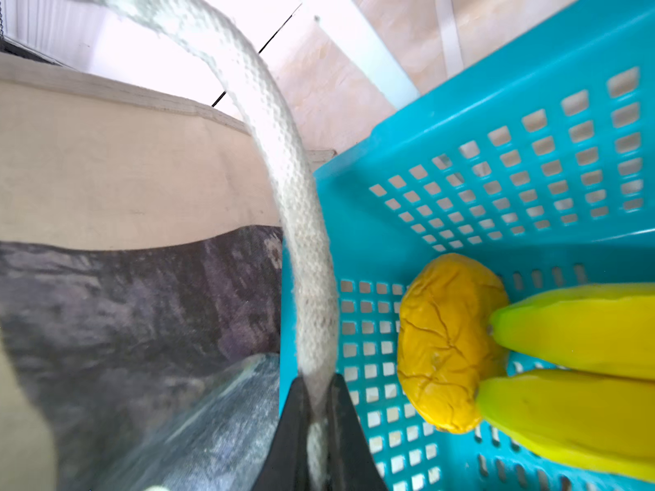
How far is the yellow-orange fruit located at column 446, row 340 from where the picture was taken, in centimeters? 13.2cm
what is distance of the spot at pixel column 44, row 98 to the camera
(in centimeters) 12.7cm
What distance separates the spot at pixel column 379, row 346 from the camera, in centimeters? 15.6cm
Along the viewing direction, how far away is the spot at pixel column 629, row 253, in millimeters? 134mm
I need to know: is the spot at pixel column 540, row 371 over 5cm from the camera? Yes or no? yes
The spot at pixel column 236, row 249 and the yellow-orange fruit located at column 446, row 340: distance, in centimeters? 12.0cm
